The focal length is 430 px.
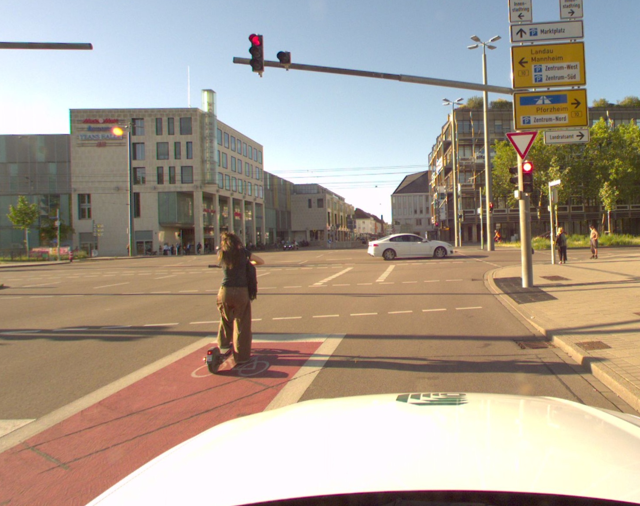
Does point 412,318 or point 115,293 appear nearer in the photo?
point 412,318

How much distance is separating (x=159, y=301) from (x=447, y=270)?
31.3ft

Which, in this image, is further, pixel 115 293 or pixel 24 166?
pixel 24 166

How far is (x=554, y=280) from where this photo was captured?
11072 millimetres

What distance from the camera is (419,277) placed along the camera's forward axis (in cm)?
1417

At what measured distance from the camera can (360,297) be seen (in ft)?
33.8

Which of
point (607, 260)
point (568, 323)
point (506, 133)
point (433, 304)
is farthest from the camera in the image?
point (607, 260)

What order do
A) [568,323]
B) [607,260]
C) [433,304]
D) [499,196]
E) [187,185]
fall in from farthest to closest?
1. [187,185]
2. [499,196]
3. [607,260]
4. [433,304]
5. [568,323]

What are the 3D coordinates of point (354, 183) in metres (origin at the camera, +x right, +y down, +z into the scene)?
(3.00, -5.45, 33.98)

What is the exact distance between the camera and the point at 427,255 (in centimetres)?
2349

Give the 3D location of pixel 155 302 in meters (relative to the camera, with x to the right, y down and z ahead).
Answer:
(-3.61, 1.12, 11.24)

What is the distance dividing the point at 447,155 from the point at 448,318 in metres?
67.7

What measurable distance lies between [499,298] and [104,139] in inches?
2782

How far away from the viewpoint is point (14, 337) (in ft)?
26.4

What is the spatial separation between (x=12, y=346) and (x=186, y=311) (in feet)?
9.38

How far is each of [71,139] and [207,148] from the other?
718 inches

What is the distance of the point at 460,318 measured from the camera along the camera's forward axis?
23.6ft

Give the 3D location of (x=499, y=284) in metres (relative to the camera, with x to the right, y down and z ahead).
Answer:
(5.06, 0.91, 11.23)

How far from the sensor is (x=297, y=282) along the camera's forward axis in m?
14.1

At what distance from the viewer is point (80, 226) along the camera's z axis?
2769 inches

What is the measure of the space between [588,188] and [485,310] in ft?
180

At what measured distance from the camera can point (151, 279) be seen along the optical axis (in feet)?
60.5

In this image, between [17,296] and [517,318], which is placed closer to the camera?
[517,318]
